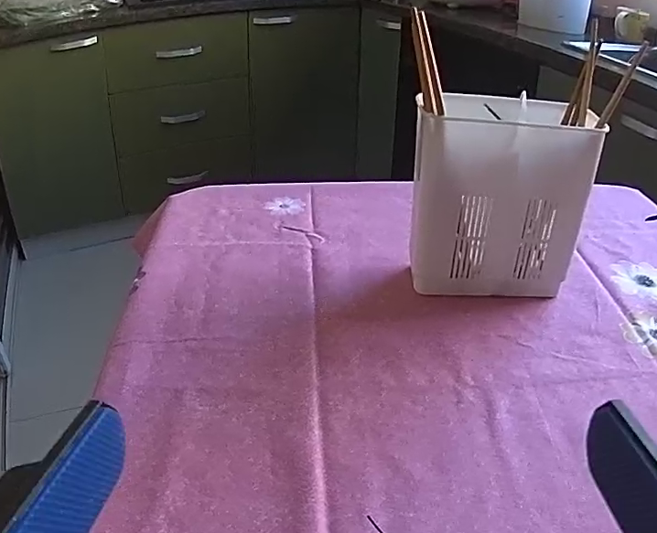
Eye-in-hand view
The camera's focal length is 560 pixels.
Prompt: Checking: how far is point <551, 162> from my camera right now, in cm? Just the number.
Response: 39.2

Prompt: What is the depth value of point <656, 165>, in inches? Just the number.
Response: 35.3

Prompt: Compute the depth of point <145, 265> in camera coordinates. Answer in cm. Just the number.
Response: 50.4

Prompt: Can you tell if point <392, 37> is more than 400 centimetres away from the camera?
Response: nope

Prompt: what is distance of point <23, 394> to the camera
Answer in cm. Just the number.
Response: 129.0

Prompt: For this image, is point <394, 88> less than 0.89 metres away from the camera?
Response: nope

